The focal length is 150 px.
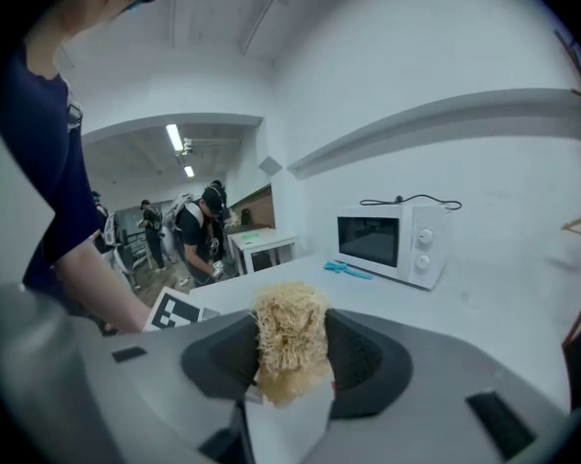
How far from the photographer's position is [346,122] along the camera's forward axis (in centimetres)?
80.3

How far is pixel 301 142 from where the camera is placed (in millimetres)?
1233

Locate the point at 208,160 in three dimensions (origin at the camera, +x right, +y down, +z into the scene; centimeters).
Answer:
(-268.7, -235.2, 421.7)

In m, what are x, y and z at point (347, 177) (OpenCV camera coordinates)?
(0.432, -0.418, 1.050)

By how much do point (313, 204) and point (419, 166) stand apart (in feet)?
3.233

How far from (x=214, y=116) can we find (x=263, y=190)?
139.0 centimetres

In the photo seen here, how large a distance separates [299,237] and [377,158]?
3.138ft

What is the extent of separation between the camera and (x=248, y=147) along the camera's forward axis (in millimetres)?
2680

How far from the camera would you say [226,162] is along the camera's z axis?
15.148ft

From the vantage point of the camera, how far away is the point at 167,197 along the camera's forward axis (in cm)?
416.5

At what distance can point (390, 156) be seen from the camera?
28.77 inches

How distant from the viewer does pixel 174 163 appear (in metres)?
3.992

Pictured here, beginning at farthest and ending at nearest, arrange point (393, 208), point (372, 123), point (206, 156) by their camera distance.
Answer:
point (206, 156)
point (372, 123)
point (393, 208)

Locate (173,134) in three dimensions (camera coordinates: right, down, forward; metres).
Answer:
(-2.281, -1.907, 2.154)

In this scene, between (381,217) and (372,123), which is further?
(372,123)

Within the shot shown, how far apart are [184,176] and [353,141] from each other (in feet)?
18.079

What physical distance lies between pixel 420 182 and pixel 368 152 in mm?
398

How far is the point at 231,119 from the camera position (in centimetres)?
140.1

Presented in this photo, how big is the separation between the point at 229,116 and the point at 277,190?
3.341 ft

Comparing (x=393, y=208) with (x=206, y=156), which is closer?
(x=393, y=208)

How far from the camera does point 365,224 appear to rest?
1.603ft

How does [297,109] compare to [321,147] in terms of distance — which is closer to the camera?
[321,147]

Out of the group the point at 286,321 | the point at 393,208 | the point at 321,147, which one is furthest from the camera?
the point at 321,147
